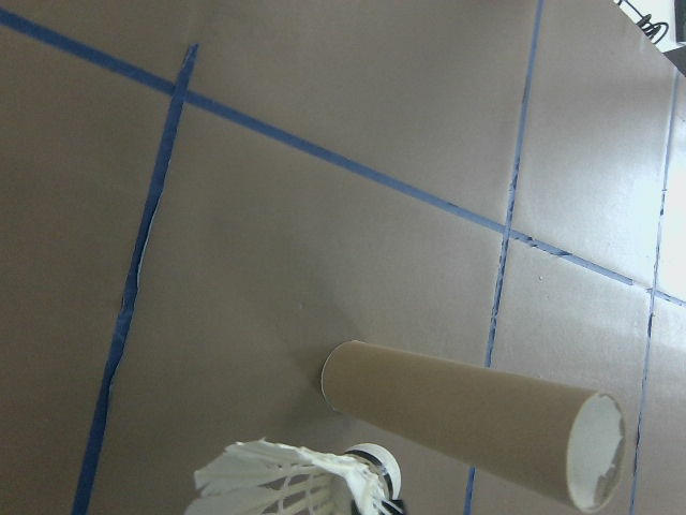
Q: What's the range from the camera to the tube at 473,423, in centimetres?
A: About 30.9 centimetres.
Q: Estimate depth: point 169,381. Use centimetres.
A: It's about 37.2 centimetres away.
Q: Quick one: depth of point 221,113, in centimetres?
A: Roughly 39.5 centimetres.
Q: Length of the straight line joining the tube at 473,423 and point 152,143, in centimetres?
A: ~29.2 centimetres
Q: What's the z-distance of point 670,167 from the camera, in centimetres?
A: 84.3 centimetres from the camera.
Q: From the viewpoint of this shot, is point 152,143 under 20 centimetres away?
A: no
